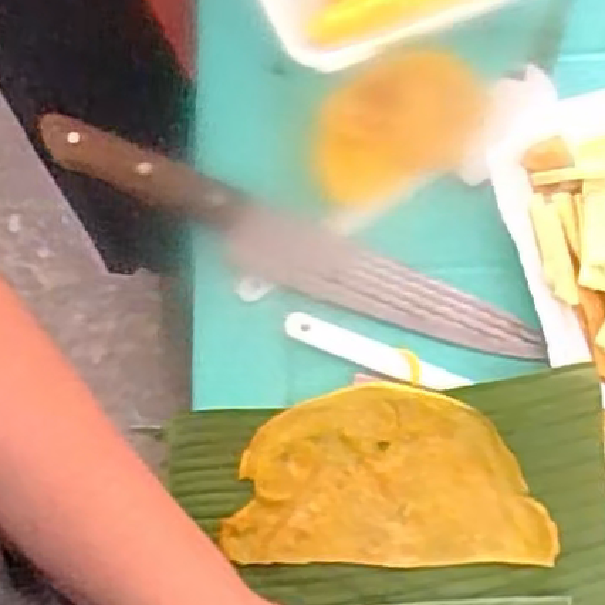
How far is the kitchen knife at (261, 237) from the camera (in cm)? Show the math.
Opposite edges: (38, 135), (543, 361)
True span parallel to the image plane ≈ 31.3 cm
Span in pixels = sqrt((543 - 38)^2 + (361 - 135)^2) = 553 px
Focal length ≈ 940 px
Depth = focal length * true span / span in pixels = 940 * 31.3 / 553 = 53.2 cm
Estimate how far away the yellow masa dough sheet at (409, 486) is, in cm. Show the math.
Opposite edges: (217, 535), (559, 535)
True span parallel to the image plane ≈ 18.1 cm
Span in pixels = 559 - 217 = 342 px
Depth = focal length * true span / span in pixels = 940 * 18.1 / 342 = 49.7 cm
